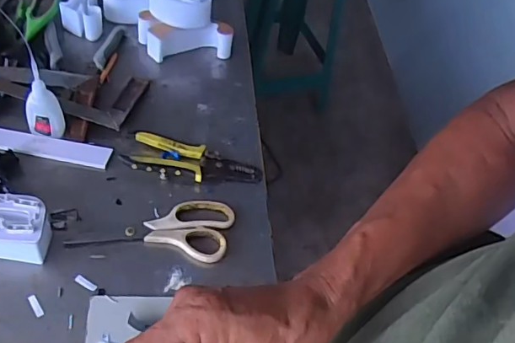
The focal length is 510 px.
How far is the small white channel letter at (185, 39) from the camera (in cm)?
76.3
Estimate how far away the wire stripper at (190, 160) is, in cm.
63.9
